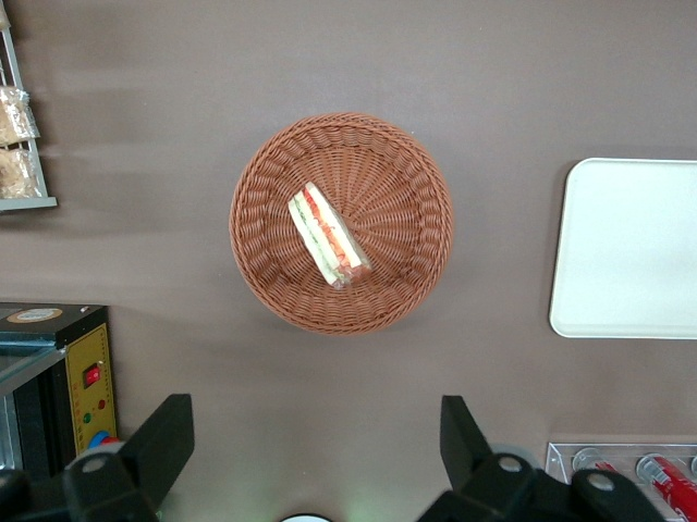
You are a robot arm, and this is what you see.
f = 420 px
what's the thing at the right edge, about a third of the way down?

a pale rectangular tray

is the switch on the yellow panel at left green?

no, the switch is red

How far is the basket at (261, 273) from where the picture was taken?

59 cm.

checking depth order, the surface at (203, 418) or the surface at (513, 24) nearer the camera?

The surface at (513, 24).

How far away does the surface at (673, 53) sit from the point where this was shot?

56 cm.

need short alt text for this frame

Overhead view of a gray work surface with food items

